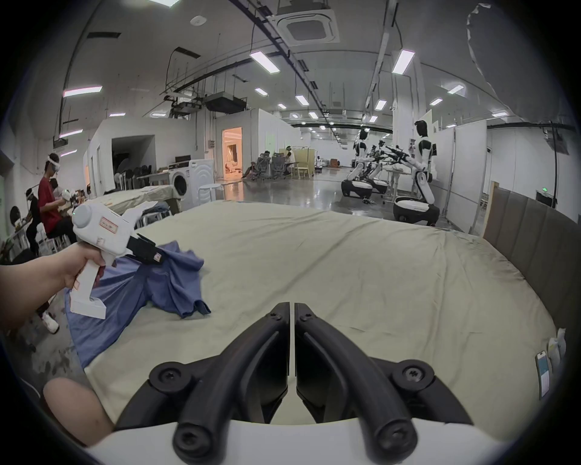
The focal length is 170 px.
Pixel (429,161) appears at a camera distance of 1.7 m.
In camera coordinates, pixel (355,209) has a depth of 3.0 m.
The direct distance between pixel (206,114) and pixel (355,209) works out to 7.6 m.
